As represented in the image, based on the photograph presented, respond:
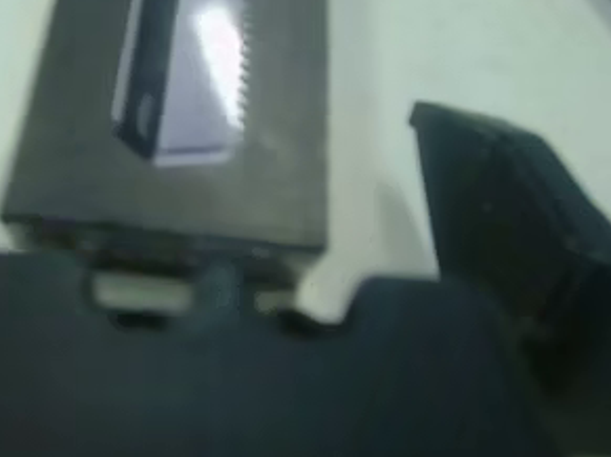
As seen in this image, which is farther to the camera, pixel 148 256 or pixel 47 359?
pixel 148 256

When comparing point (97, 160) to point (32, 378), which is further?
point (97, 160)

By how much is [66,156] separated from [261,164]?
32 mm

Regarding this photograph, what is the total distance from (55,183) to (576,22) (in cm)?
12.3

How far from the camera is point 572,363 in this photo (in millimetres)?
84

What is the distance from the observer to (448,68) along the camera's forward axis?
142 millimetres

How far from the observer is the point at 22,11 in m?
0.129

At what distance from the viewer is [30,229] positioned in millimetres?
94

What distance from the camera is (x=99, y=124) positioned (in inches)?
3.87

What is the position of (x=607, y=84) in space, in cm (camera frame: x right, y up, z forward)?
(6.4, 3.2, 14.7)

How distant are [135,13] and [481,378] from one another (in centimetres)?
8.4

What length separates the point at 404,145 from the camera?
134 millimetres

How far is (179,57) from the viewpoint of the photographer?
0.105m

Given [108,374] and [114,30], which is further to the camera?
[114,30]

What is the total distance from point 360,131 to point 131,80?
0.169 feet

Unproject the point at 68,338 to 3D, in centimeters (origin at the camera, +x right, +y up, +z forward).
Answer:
(-1.9, -0.9, 5.0)

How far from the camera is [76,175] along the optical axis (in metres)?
0.095

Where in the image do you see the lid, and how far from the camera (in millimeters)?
(179, 22), 108 millimeters
